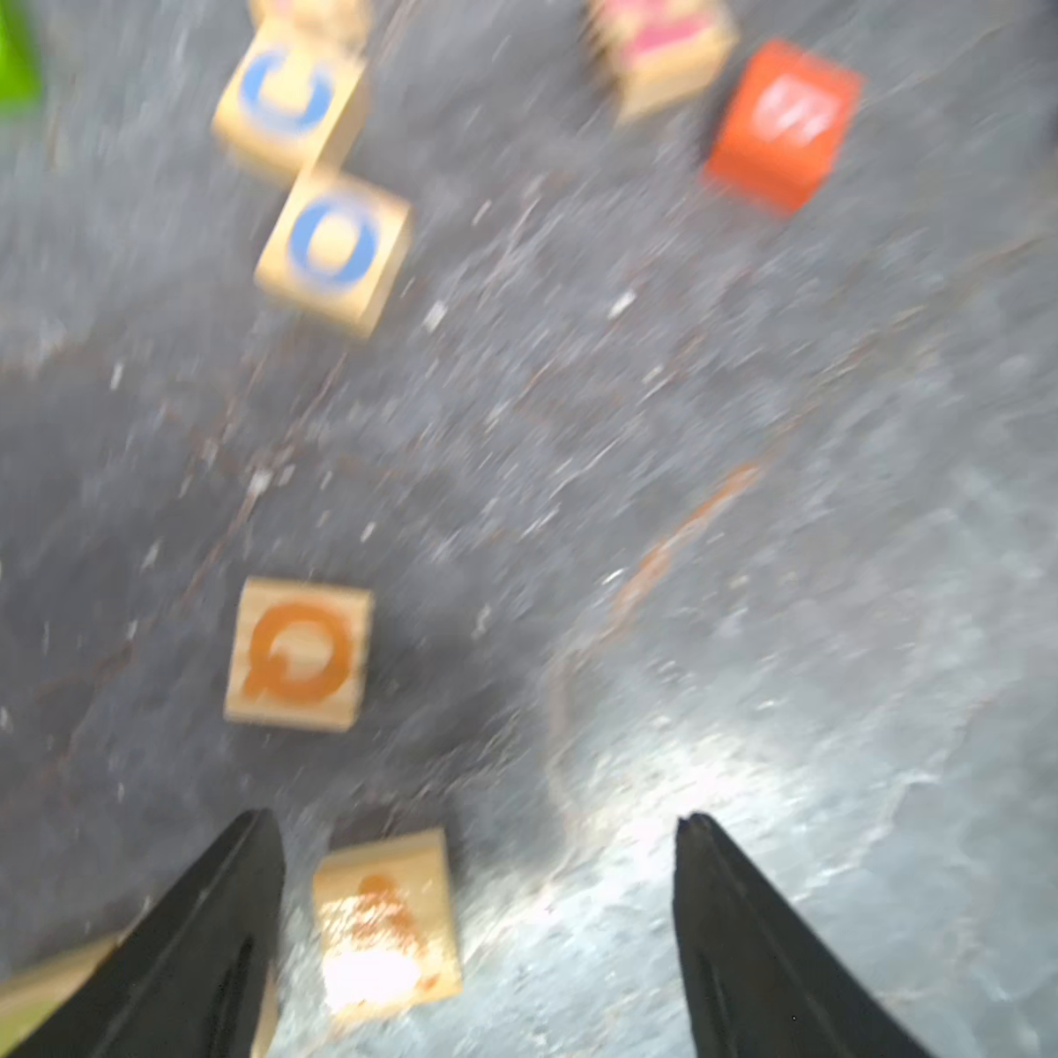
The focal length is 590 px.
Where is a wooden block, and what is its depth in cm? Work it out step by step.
Position in the image: (384, 887)
Edges: (320, 934), (453, 917)
Size in pixels = √((453 − 320)² + (934 − 917)²) = 134 px
Actual size ≈ 3.0 cm
Depth = focal length × actual size / size in pixels = 590 × 3.0 / 134 = 13.2 cm
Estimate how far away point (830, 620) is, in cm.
15.9
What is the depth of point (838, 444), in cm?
16.5
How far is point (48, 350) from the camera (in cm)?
16.1
